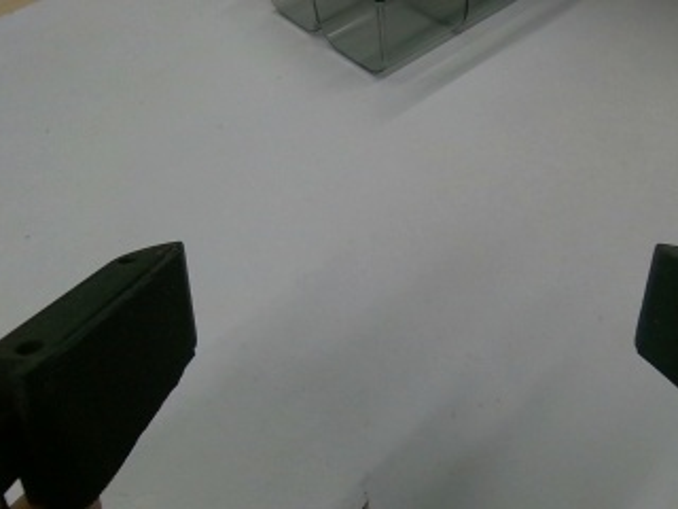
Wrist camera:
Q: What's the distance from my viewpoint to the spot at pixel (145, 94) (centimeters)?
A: 27.3 centimeters
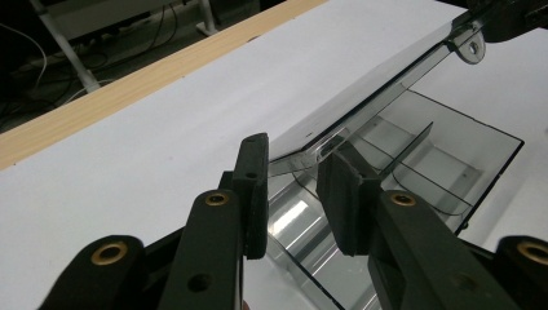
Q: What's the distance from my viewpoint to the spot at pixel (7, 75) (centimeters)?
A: 140.7 centimeters
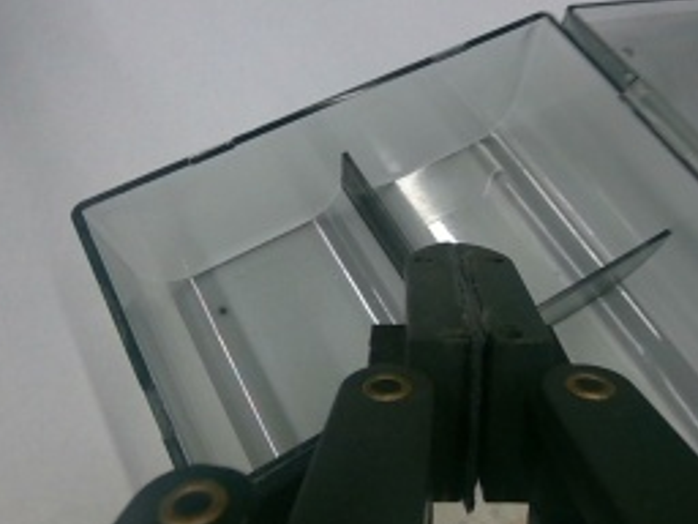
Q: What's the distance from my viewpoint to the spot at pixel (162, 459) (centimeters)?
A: 14.7 centimeters
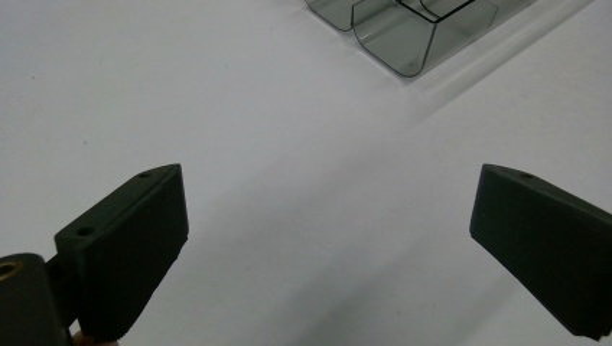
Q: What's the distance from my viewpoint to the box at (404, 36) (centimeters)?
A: 17.5 centimeters
